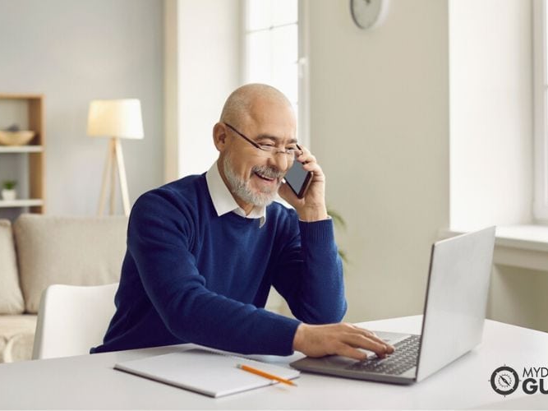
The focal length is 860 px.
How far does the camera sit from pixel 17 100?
19.9 ft

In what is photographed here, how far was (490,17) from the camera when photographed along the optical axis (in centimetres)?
364

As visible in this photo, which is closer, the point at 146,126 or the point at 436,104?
the point at 436,104

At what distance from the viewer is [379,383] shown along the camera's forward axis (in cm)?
146

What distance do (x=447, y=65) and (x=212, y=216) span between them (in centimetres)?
190

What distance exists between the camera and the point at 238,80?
6.09m

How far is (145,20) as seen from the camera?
6.43 m

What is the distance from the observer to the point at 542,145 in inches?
145

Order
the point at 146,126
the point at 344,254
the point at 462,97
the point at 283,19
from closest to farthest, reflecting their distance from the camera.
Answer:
the point at 462,97 → the point at 344,254 → the point at 283,19 → the point at 146,126

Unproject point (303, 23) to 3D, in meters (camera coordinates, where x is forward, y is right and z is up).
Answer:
(4.72, 0.16, 1.00)

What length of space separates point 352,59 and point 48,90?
9.00 ft

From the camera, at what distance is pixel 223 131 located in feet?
6.72

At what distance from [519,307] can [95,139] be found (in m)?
3.74

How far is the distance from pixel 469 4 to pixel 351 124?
2.88 ft

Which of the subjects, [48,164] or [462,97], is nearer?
[462,97]

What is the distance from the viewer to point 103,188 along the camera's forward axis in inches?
234

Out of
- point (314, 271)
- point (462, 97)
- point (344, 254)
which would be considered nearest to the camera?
point (314, 271)

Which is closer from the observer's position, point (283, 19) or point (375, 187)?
point (375, 187)

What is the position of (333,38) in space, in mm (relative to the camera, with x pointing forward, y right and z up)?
(4364, 304, 847)

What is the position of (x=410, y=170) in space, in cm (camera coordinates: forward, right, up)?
(384, 61, 16)

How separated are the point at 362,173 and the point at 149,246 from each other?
2.47 m

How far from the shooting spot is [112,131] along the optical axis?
566 cm

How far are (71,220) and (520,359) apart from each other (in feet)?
10.0
